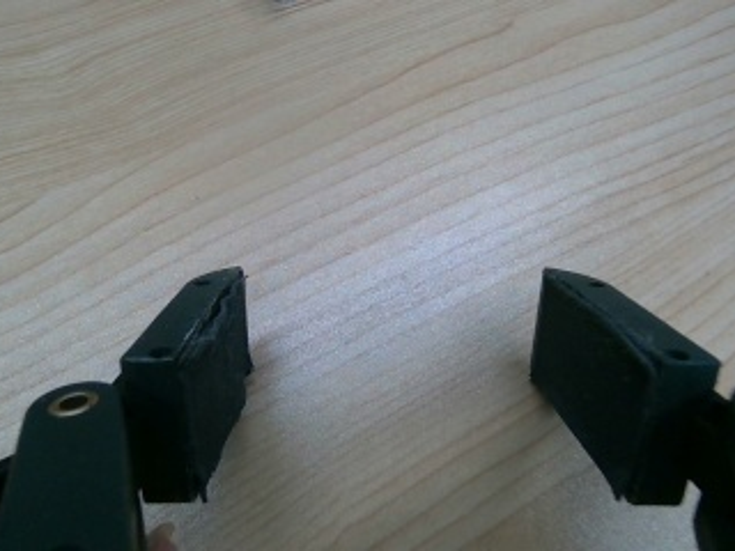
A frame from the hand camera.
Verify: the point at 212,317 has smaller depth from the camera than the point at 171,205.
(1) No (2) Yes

2

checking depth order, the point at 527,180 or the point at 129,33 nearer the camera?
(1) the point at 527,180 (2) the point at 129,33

1

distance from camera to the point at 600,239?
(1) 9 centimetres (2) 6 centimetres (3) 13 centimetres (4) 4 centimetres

3

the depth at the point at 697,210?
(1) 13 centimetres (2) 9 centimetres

1

